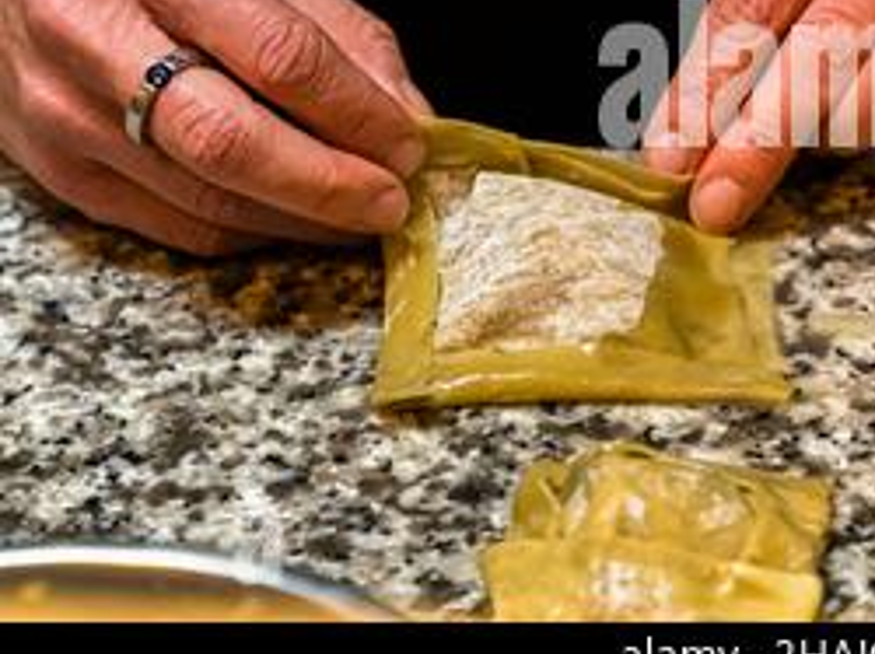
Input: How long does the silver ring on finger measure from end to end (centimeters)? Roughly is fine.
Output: roughly 2 centimeters
